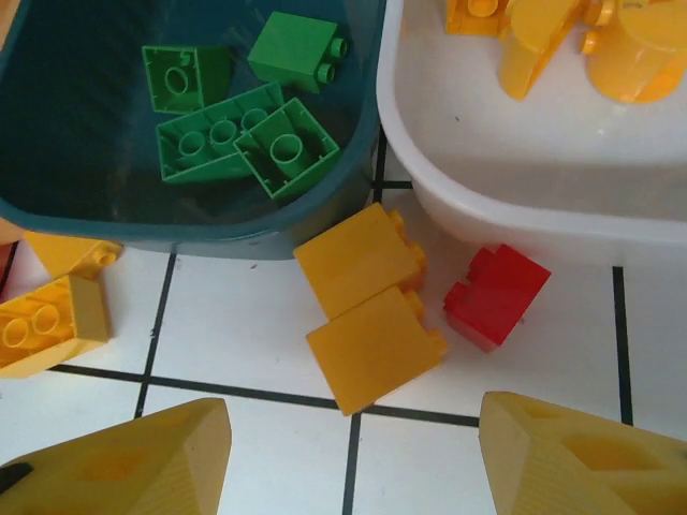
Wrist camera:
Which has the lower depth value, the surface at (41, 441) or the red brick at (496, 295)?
The red brick at (496, 295)
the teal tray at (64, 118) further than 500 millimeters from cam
Nope
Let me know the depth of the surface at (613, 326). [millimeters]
163 millimeters
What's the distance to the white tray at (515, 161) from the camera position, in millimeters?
186 millimeters
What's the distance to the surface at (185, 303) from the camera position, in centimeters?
20.2 centimeters
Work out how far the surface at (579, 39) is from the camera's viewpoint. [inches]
7.7 inches
